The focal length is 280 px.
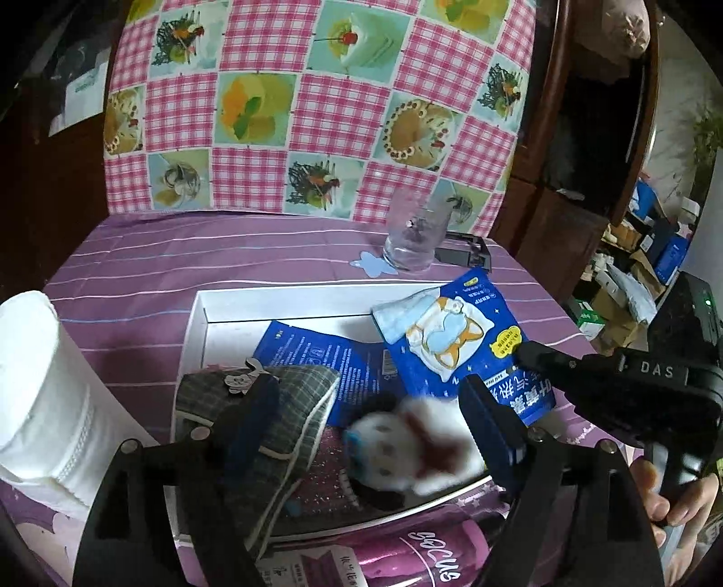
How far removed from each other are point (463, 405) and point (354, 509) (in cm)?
9.3

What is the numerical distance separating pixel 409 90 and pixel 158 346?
1.428 ft

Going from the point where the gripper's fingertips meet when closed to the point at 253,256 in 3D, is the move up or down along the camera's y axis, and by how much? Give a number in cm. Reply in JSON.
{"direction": "up", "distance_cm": 9.5}

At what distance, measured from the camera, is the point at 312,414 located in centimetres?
13.6

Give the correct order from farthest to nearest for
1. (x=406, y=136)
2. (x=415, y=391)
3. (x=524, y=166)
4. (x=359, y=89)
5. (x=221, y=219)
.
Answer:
(x=524, y=166), (x=221, y=219), (x=406, y=136), (x=359, y=89), (x=415, y=391)

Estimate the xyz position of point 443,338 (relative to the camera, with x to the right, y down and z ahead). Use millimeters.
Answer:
(52, 24, 183)

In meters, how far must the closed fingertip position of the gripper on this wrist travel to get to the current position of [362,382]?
0.088

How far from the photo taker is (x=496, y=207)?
50.0 cm

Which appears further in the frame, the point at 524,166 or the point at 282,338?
the point at 524,166

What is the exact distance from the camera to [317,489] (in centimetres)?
13.3

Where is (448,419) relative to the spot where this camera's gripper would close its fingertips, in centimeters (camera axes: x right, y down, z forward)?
(4.5, 2.9, 0.8)

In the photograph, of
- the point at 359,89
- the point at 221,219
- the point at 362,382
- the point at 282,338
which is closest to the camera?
the point at 362,382

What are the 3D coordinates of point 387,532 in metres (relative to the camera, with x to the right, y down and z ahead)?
(0.009, 0.112, 0.101)

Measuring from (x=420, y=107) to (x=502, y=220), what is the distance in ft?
1.066

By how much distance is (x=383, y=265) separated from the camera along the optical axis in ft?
1.226

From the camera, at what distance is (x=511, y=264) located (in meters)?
0.462

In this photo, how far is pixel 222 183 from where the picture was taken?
375 millimetres

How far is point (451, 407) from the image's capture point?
0.149 m

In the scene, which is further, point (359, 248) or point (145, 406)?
point (359, 248)

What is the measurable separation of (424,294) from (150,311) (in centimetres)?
27.5

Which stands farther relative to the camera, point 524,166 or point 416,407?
point 524,166

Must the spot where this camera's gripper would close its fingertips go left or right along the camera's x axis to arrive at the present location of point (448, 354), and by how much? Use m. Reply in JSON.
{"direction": "right", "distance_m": 0.054}

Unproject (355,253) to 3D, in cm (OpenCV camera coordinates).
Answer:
(-1.7, -6.9, 38.4)

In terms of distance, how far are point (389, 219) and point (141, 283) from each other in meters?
0.334

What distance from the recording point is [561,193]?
489mm

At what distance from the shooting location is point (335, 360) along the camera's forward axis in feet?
0.743

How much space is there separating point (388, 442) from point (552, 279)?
31.16 inches
